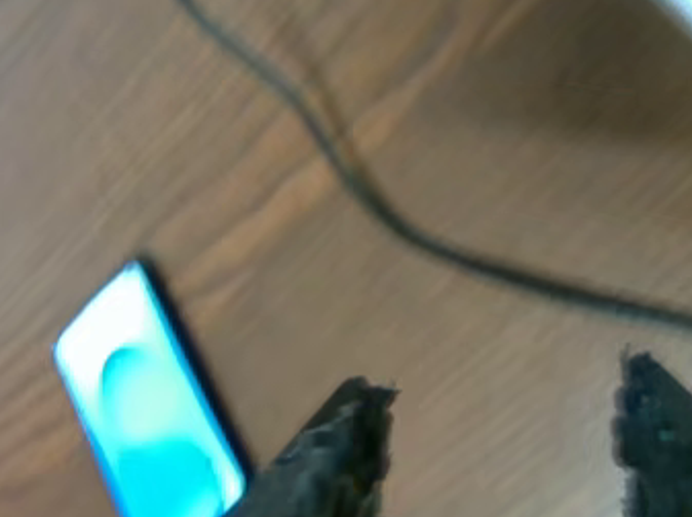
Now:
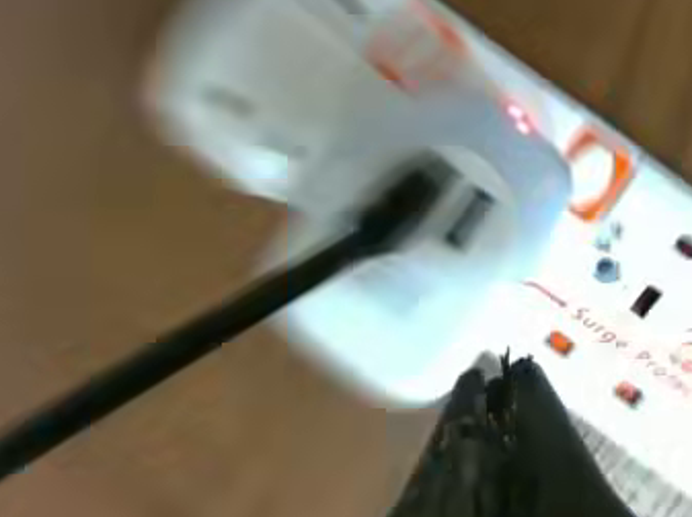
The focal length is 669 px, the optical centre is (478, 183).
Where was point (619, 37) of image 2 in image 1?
out of view
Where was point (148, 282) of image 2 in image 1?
out of view
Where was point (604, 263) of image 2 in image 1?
out of view
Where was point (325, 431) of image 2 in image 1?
out of view
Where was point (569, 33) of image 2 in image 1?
out of view
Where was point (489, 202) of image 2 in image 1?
out of view
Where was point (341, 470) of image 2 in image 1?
out of view
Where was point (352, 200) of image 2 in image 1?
out of view
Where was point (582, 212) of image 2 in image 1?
out of view
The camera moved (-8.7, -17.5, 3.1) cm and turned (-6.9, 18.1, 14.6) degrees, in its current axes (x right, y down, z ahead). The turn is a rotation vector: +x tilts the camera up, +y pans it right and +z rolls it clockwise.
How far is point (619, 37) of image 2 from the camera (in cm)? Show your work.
Match in image 1: out of view, so can't triangulate
Estimated depth ≈ 19.0 cm
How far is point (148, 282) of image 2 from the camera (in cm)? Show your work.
Match in image 1: out of view, so can't triangulate
Estimated depth ≈ 20.4 cm
